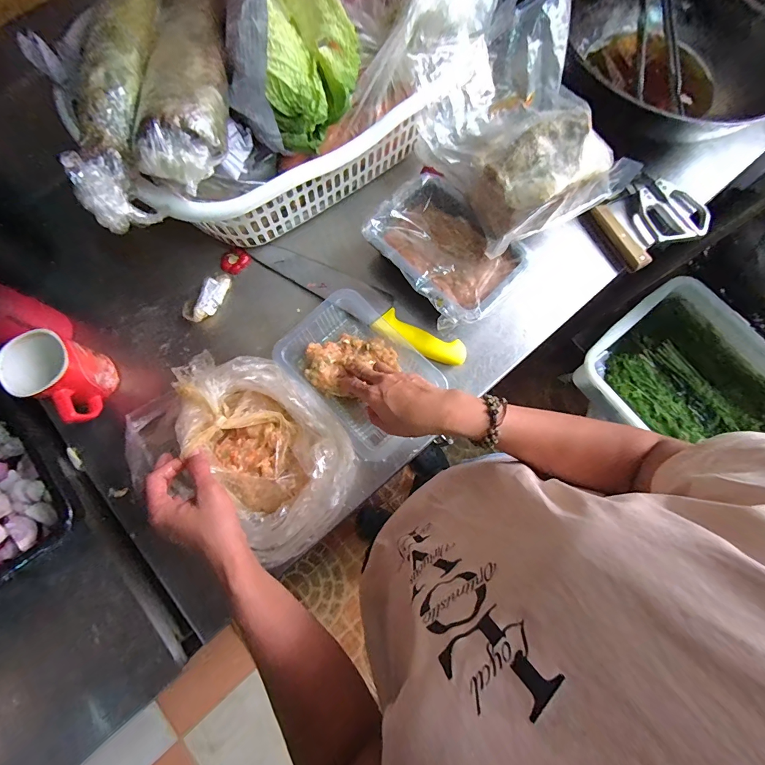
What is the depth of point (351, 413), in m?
0.456
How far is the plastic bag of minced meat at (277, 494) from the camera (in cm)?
41.1
